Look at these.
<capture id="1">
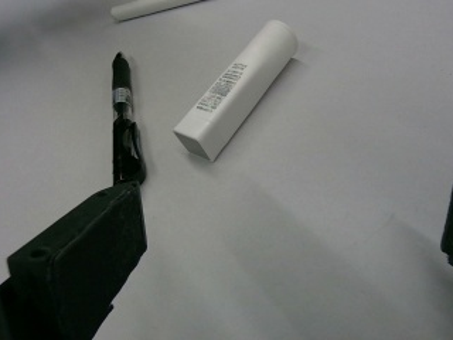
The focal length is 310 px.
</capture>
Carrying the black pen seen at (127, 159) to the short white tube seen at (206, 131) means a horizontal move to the right in the frame.
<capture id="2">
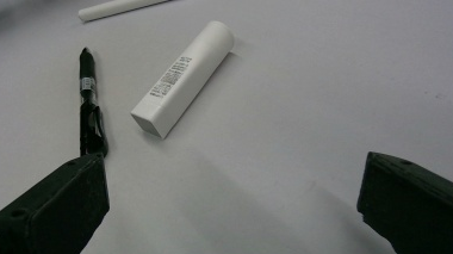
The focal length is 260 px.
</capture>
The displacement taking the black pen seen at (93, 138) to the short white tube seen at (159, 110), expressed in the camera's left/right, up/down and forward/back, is 0.044 m right, 0.016 m up and 0.015 m back.
